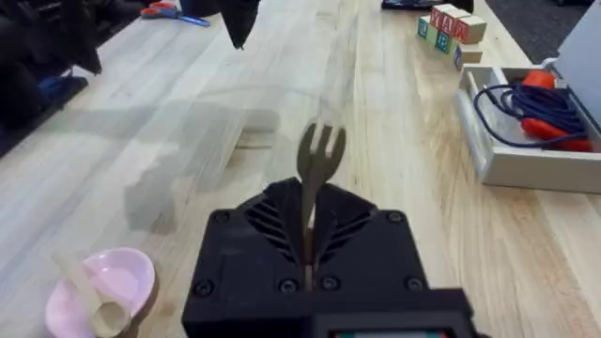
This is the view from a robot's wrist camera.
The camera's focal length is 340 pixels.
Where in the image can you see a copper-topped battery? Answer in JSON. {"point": null}
Locate a white tray and estimate the distance from the camera (cm). Answer in JSON. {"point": [526, 154], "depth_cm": 32}
